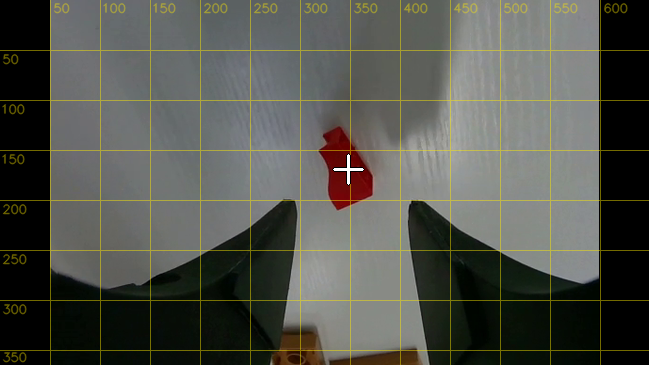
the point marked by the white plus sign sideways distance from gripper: 1 mm left
